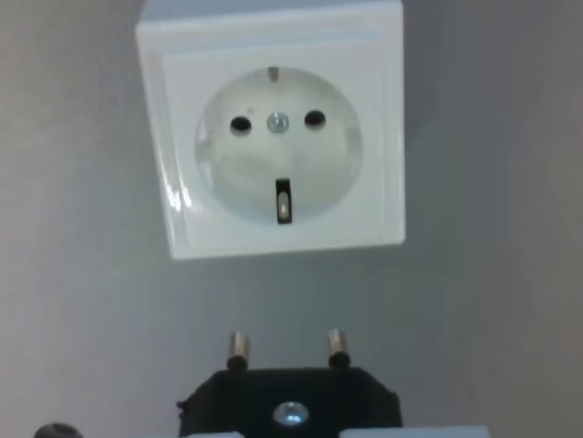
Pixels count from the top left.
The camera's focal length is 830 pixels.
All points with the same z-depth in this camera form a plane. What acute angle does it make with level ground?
25°
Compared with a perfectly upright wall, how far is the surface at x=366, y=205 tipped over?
84°
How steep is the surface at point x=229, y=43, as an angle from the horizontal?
26°
